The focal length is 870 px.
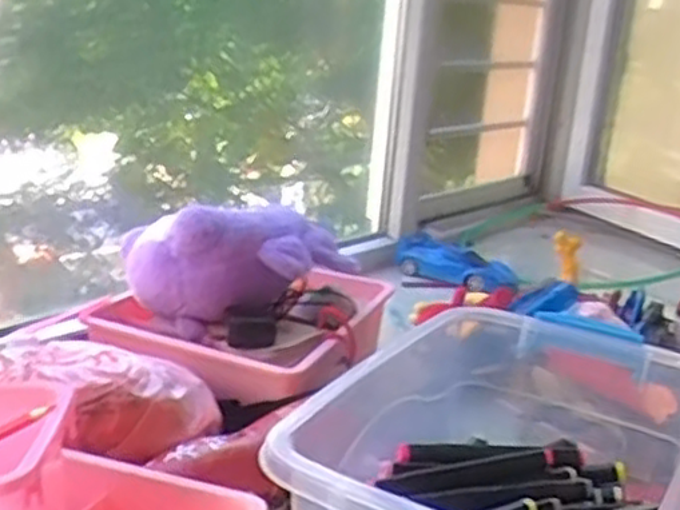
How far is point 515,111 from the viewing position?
6.338 ft

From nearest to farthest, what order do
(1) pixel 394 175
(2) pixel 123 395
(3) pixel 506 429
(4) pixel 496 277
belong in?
1. (2) pixel 123 395
2. (3) pixel 506 429
3. (4) pixel 496 277
4. (1) pixel 394 175

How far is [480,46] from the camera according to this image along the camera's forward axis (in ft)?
6.538

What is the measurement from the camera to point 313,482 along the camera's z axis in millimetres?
456

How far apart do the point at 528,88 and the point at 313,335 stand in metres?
1.100

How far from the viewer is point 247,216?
2.904ft

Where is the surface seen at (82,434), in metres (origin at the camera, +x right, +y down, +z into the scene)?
(-0.199, 0.138, 0.670)

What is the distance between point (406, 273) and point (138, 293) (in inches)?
25.57

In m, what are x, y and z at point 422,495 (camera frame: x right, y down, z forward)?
(0.057, 0.166, 0.598)

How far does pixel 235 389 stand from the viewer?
83.2 cm

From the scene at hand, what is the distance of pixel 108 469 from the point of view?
58.0 cm

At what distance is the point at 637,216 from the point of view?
1821 millimetres

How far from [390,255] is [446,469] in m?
0.874

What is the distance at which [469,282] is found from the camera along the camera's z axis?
1.384 meters

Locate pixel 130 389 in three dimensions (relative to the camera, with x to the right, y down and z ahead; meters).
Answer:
(-0.168, 0.107, 0.695)

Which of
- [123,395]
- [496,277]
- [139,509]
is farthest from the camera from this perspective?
[496,277]

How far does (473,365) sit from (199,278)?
1.004 feet

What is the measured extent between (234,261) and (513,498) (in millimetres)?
389

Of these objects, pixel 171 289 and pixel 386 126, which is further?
pixel 386 126

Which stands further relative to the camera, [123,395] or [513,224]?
[513,224]

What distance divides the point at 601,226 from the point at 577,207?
0.070 metres

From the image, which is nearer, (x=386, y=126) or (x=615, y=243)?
(x=386, y=126)

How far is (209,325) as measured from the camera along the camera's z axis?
896mm
